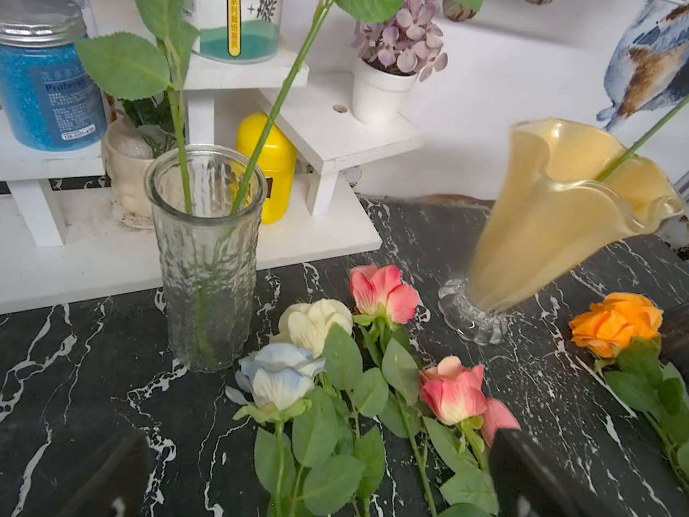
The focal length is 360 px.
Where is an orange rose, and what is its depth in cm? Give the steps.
Pixel: (623, 319)
Edges: (580, 346), (653, 305)
Apparent span = sqrt((653 - 580)**2 + (346 - 305)**2) = 84 px
Actual span ~ 10.4 cm
Depth = focal length * actual span / apparent span = 360 * 10.4 / 84 = 44.6 cm
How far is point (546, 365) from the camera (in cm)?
44.4
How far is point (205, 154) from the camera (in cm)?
26.6
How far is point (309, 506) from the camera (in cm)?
27.9
